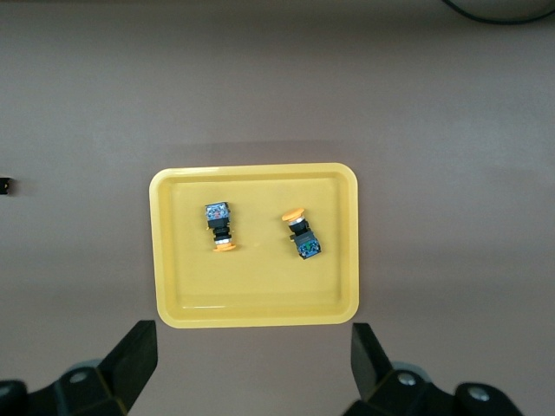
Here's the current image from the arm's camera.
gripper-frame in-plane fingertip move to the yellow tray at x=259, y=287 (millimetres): 20 to the left, then 121 down
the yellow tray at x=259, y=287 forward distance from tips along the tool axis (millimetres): 401
